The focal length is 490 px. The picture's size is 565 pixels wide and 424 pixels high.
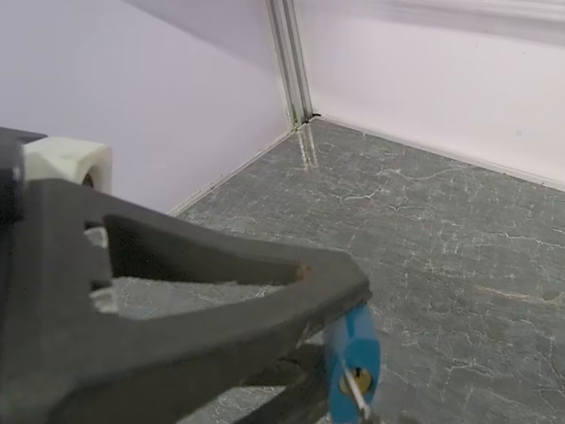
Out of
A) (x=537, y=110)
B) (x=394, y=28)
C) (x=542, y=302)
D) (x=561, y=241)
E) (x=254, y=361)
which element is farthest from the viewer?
(x=394, y=28)

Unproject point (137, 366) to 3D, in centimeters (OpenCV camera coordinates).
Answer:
(-2.1, 2.2, 8.4)

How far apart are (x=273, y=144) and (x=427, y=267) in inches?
14.33

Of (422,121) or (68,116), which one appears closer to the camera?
(68,116)

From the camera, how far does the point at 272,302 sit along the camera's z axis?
4.42 inches

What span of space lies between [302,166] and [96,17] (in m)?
0.315

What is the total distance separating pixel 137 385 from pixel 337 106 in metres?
0.781

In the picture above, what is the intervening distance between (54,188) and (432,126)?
0.655m

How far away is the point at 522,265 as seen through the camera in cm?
49.5

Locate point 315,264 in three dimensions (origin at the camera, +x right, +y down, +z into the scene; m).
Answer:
(0.010, 0.013, 0.131)

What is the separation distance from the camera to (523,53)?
1.810 feet

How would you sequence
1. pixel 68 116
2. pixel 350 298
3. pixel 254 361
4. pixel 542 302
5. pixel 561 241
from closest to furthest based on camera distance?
pixel 254 361 → pixel 350 298 → pixel 542 302 → pixel 561 241 → pixel 68 116

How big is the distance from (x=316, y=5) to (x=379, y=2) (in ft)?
0.403

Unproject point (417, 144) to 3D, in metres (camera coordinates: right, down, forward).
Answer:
(0.210, -0.097, 0.717)

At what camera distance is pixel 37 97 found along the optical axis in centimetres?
60.4

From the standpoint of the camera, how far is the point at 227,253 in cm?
12.9

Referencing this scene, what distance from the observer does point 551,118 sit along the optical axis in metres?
0.564

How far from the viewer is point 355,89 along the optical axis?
78.5 centimetres

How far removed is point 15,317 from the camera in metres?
0.086

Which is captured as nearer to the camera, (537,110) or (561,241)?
(561,241)

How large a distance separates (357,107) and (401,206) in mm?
244

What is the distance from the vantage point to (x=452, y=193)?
61.2cm

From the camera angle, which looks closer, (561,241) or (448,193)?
(561,241)
